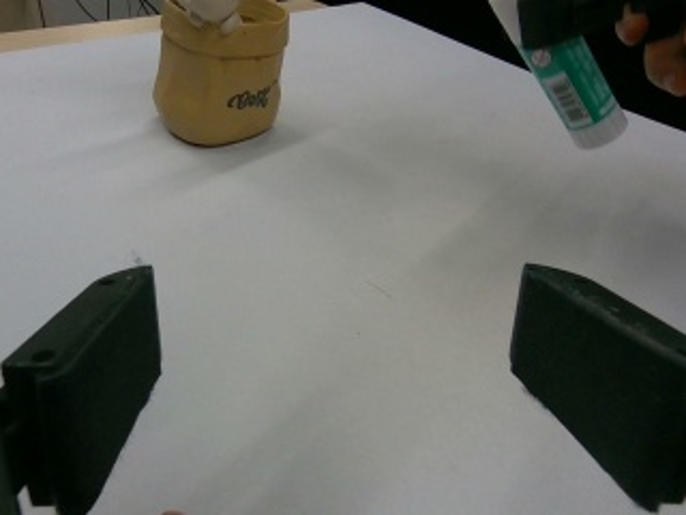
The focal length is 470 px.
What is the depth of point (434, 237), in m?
0.270
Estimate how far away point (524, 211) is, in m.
0.307
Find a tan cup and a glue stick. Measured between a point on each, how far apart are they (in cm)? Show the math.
Tan cup: pixel (215, 95), depth ≈ 27.8 cm
Glue stick: pixel (562, 67), depth ≈ 21.7 cm
Difference in the image plane ≈ 17.4 cm
Depth difference = 27.8 − 21.7 = 6.1 cm
Straight-line distance = √(difference in the image plane² + depth difference²) = √(17.4² + 6.1²) = 18.4 cm
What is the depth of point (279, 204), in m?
0.271
